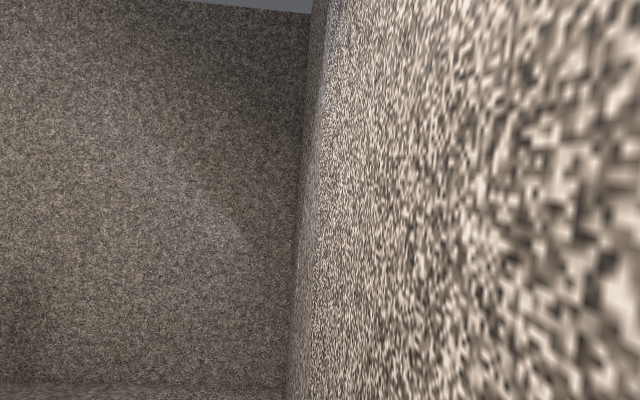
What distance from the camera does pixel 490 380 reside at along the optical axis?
0.690 ft

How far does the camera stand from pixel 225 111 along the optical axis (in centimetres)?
269.7

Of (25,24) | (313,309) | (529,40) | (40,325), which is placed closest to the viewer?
(529,40)

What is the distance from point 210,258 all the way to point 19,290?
126.1 cm

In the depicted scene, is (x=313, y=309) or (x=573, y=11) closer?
(x=573, y=11)

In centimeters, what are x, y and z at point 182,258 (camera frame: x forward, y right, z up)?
(275.9, -93.7, -39.9)

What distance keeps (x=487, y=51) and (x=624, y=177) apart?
128mm

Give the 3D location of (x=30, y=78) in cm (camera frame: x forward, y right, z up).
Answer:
(257.2, -184.0, 77.2)

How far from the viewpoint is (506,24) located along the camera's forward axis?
0.22 m

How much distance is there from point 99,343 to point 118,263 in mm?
572

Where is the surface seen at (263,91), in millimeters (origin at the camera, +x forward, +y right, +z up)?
(2707, -378, 726)

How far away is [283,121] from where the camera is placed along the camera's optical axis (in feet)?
8.98

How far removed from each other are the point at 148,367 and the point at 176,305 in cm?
48.0

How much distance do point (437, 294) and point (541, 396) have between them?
0.12m

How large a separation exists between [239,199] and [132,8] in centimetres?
139.4

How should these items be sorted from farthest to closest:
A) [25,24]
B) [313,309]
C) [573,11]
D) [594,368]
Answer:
[25,24] > [313,309] > [573,11] > [594,368]

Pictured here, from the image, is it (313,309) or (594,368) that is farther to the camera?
(313,309)

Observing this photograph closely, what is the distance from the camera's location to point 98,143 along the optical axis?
2644mm

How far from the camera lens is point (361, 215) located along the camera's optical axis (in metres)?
0.57

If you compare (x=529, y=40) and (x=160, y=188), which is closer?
(x=529, y=40)

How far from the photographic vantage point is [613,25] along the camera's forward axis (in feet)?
0.47

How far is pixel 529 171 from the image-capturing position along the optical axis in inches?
7.41

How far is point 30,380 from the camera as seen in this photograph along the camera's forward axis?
2743 millimetres
